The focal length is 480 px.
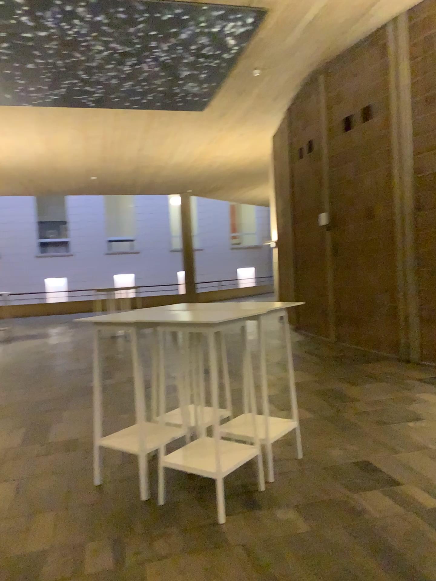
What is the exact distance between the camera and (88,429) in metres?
4.46

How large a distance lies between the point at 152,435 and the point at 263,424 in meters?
0.79

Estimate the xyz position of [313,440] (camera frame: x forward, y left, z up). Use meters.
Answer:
(4.00, -0.80, -1.30)

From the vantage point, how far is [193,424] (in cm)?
367

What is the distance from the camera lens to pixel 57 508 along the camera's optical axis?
120 inches

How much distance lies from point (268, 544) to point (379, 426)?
2002 millimetres

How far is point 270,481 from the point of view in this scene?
3252 millimetres

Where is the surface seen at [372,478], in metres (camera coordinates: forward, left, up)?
(3.20, -1.03, -1.29)

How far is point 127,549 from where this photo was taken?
256 cm

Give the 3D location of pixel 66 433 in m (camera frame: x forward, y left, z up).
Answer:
(4.38, 1.37, -1.36)

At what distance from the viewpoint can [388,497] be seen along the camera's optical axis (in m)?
2.95

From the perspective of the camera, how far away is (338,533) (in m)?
2.59

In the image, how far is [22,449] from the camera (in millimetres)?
4109

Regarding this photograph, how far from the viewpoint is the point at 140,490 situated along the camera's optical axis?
318cm
